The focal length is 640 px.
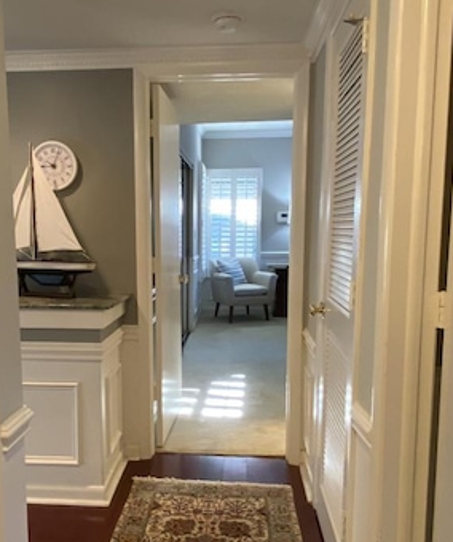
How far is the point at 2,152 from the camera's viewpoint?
1.86 meters

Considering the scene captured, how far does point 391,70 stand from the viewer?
1.70 m

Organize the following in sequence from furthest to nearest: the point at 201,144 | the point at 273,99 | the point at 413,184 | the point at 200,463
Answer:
the point at 201,144
the point at 273,99
the point at 200,463
the point at 413,184

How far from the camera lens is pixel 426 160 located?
167 centimetres

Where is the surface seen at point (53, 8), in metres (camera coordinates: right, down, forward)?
(-0.71, -1.05, 2.78)

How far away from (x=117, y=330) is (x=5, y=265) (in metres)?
1.67

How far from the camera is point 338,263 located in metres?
2.55

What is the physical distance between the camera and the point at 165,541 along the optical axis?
8.68 ft

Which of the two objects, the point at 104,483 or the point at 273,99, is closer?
the point at 104,483

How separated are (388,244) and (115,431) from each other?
221 cm

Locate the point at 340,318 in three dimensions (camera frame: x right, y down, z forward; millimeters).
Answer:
(429, 191, 2484)

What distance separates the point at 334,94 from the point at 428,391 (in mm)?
1459

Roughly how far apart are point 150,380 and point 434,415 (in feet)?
7.15

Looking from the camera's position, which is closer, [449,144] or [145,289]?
[449,144]

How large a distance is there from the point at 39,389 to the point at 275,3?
6.56 feet

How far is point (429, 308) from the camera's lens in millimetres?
1675

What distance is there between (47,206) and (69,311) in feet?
2.37

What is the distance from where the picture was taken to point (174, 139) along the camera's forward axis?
4303 mm

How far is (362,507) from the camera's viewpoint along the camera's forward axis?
189 centimetres

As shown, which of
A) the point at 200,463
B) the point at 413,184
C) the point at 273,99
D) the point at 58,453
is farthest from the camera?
the point at 273,99

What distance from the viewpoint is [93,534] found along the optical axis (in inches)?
107

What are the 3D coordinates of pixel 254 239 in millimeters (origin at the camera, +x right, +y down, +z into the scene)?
(404, -416, 10006)

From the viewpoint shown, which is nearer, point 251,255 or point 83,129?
point 83,129
